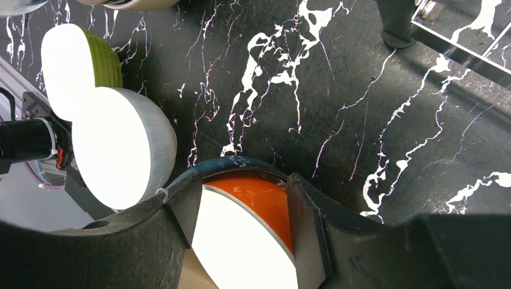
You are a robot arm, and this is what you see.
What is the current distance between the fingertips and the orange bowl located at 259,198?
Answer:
0.015 m.
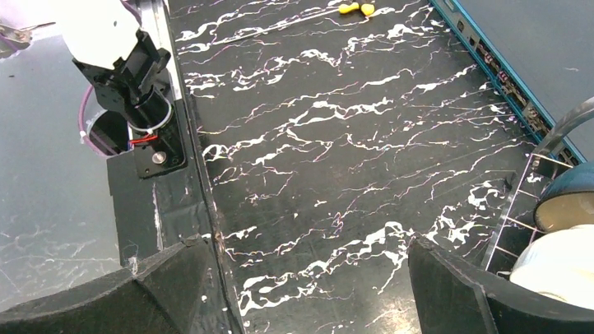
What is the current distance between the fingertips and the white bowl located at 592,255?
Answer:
0.251 m.
